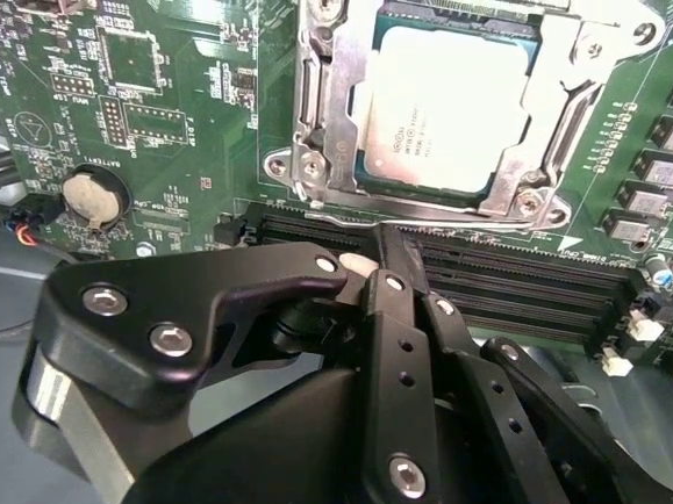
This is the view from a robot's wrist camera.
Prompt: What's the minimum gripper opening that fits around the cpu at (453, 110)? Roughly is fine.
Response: Approximately 45 mm.

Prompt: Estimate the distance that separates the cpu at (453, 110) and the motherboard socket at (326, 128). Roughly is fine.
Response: Approximately 38 mm.

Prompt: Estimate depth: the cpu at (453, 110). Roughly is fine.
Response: Approximately 129 mm.

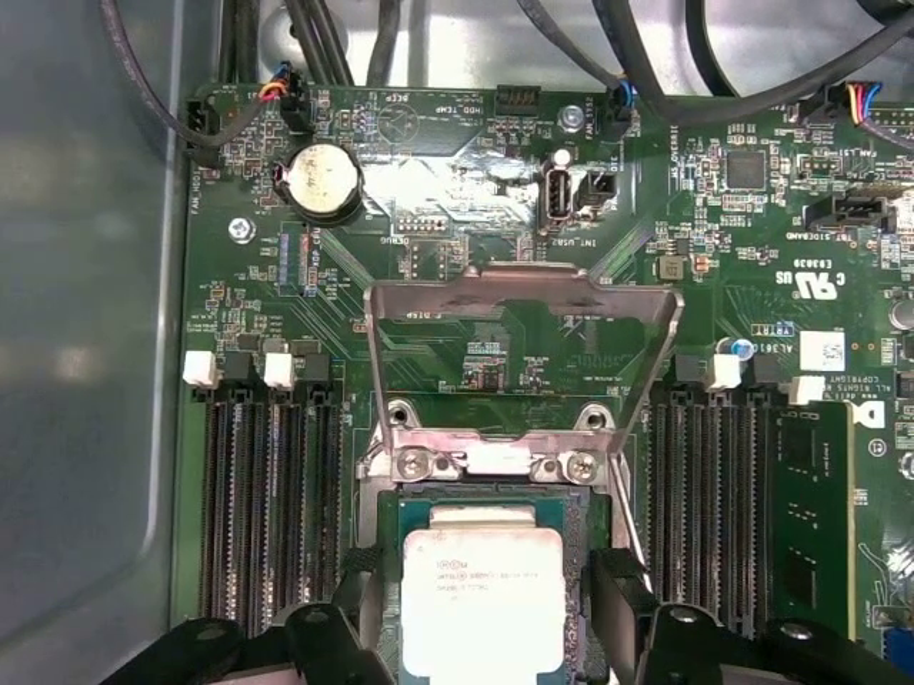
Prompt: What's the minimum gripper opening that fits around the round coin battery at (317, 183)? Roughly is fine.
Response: Approximately 24 mm.

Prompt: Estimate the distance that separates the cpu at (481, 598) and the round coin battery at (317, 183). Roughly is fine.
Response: Approximately 121 mm.

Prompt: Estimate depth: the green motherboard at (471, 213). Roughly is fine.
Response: Approximately 165 mm.

